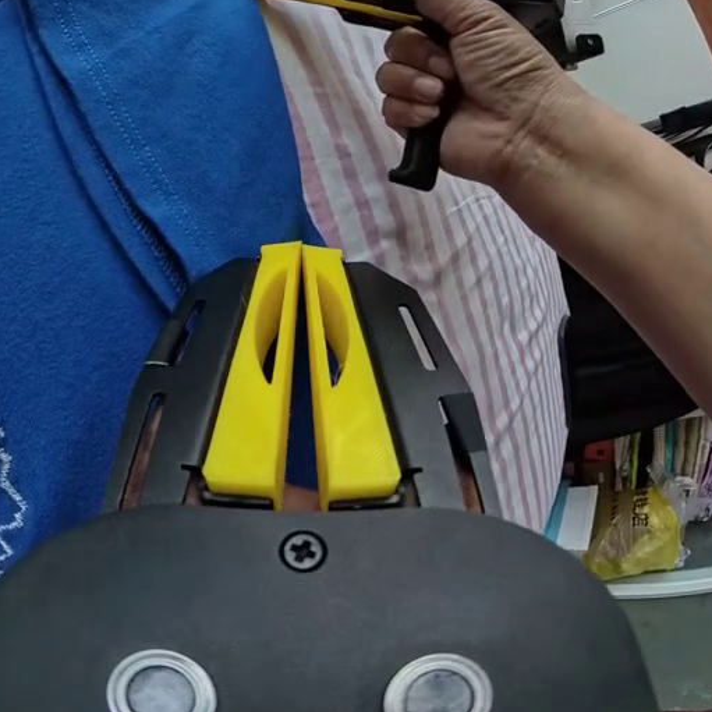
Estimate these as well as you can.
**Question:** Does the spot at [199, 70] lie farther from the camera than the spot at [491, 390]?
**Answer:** No.

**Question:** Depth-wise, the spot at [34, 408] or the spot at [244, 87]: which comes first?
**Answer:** The spot at [34, 408].

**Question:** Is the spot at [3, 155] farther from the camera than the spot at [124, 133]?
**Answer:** No.

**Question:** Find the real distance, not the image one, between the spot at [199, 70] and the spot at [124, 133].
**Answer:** 0.053 m.

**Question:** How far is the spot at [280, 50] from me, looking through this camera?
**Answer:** 0.188 m.

